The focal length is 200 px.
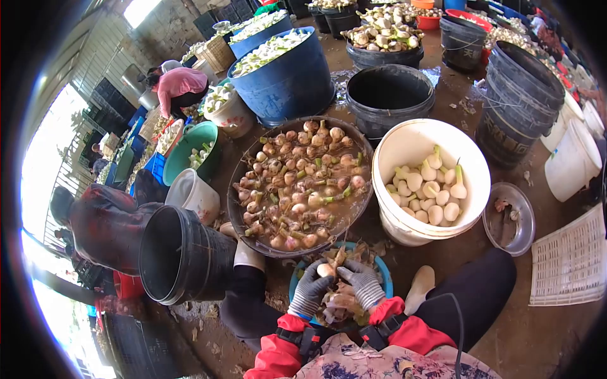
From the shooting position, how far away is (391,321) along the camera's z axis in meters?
0.328

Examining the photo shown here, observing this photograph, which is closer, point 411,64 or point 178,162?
point 411,64

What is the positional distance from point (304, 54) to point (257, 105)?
38.7 cm

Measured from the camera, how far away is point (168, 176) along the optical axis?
118.8 cm

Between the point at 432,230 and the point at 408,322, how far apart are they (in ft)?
0.669

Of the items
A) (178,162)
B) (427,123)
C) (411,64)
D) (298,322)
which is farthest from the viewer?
(178,162)

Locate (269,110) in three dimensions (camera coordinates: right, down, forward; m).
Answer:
(-0.292, -0.475, 1.003)

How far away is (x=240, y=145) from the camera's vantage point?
1384 millimetres

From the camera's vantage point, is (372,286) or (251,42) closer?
(372,286)

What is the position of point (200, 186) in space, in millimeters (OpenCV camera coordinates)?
(-622, -44, 874)

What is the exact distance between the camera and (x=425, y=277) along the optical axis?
0.575 metres

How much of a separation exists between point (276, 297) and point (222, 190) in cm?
79.0

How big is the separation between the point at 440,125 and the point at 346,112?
2.297 feet

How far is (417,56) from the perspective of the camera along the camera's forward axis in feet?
2.019

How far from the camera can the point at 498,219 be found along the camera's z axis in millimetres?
620

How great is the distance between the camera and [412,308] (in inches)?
18.41

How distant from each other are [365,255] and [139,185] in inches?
51.21

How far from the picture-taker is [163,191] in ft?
3.224

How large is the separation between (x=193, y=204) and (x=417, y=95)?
1169 mm

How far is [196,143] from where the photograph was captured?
1336mm

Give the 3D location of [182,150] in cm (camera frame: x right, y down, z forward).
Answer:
(-116.3, -36.9, 131.1)

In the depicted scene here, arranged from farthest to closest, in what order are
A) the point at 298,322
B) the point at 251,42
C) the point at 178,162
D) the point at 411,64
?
the point at 178,162, the point at 251,42, the point at 411,64, the point at 298,322
